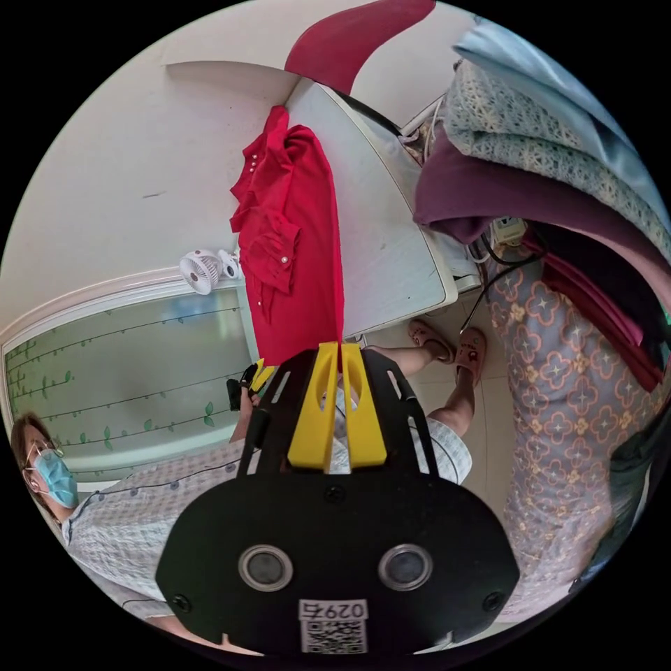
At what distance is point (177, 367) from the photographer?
0.773m

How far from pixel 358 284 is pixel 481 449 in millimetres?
1082

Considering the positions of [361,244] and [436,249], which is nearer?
[436,249]

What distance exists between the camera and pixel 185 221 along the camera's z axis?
1.736 ft

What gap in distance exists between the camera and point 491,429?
0.711 metres

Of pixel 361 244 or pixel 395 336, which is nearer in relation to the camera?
pixel 361 244

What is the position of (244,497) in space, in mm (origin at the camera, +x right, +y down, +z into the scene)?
(-26, 44, 42)

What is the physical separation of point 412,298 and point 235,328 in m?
0.987

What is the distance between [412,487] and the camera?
4.5cm

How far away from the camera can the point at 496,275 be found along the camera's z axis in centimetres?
27.9

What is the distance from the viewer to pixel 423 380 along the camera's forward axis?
1029mm

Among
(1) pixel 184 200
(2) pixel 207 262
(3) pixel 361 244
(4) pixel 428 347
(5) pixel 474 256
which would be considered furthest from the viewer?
(4) pixel 428 347

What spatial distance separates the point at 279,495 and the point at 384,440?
1.54 inches

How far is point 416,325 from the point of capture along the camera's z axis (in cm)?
97.4

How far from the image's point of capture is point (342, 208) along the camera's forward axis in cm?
21.5

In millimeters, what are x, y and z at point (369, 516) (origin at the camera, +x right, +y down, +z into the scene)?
(8, 45, 39)

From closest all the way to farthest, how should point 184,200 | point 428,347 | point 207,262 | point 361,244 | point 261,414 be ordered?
point 261,414
point 361,244
point 184,200
point 207,262
point 428,347

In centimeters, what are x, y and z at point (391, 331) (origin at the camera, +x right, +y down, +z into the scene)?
(30.6, -5.0, 111.2)

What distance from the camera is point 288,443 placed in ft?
0.207

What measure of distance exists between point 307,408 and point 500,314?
40.6cm

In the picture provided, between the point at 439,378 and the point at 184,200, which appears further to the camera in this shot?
the point at 439,378

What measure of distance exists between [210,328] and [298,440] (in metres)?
1.042

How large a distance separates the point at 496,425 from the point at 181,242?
1621 mm
